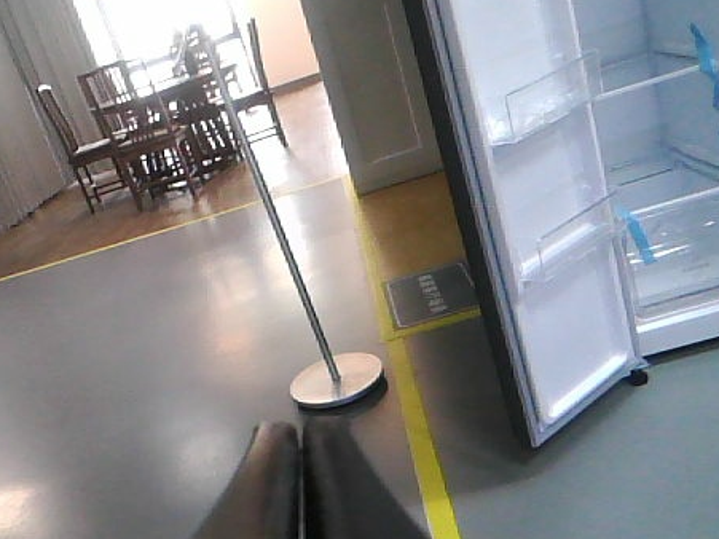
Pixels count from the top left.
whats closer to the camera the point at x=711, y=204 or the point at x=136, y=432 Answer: The point at x=711, y=204 and the point at x=136, y=432 differ in depth, and the closer of them is the point at x=711, y=204.
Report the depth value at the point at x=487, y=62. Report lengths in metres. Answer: The range from the camera to the point at x=487, y=62 is 1.43 meters.
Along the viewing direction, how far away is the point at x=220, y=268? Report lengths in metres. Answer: The distance between the lens and the point at x=220, y=268 is 3.72 meters.
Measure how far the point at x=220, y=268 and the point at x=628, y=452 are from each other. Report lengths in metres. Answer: The Euclidean distance from the point at x=220, y=268 to the point at x=628, y=452 measures 2.45 meters.
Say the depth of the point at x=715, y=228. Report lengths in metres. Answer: The camera is separated from the point at x=715, y=228 by 1.84 meters.
